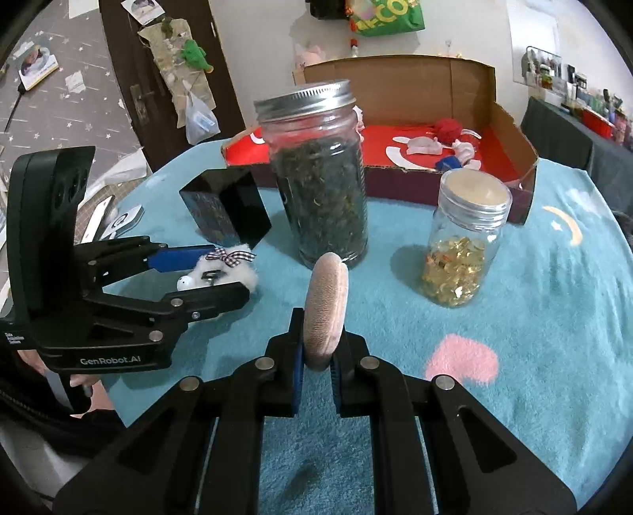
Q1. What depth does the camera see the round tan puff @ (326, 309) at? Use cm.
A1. 8.5cm

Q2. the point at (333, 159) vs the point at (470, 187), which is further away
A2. the point at (333, 159)

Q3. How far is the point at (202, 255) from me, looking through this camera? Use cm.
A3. 17.9cm

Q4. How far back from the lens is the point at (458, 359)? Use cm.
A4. 11.2cm

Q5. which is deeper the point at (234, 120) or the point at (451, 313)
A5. the point at (234, 120)

